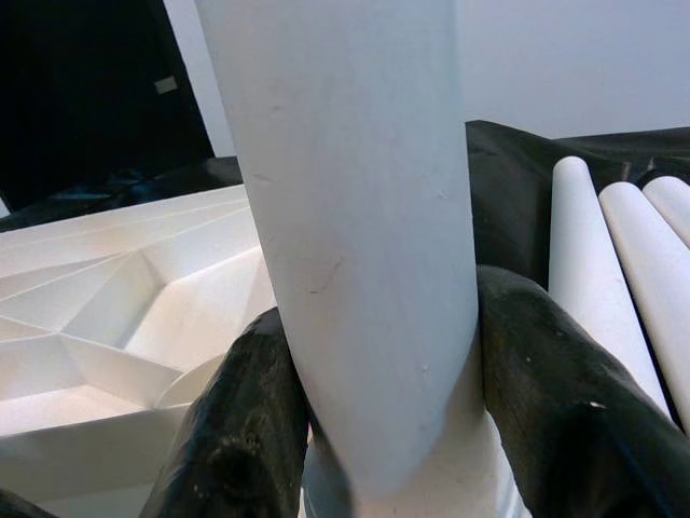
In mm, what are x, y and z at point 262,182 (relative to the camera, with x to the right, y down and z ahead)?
(-12, -10, 61)

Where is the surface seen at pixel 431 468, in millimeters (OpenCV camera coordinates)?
(15, 37, 74)

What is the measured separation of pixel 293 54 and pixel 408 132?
1.8cm

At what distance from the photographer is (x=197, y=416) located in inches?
2.42

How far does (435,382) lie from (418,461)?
0.015 meters

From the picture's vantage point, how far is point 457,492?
7.8 cm

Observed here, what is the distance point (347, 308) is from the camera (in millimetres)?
64

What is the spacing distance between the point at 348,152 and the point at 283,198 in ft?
0.036

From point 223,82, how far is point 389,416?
0.184 feet

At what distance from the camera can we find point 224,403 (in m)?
0.063

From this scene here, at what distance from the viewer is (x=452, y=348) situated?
0.070 m

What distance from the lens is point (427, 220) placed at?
6.2cm

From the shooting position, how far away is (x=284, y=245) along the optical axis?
0.205 ft

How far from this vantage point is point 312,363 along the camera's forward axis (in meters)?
0.070

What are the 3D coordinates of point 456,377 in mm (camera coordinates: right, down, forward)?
(18, 20, 72)

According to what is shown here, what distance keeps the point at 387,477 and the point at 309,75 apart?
0.212ft

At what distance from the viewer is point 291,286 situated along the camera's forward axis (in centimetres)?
6.5

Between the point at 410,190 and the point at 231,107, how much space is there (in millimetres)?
27
